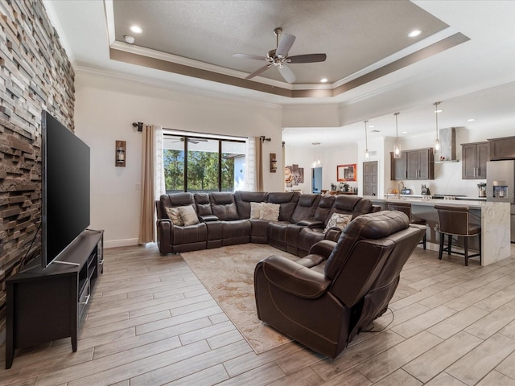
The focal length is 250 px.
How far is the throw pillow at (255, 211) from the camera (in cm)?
538.7
